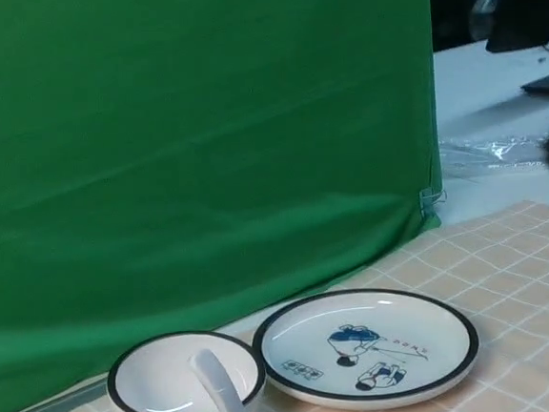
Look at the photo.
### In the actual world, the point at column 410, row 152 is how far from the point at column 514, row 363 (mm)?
304

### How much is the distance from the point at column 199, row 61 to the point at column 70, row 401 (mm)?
303

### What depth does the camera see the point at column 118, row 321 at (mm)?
749

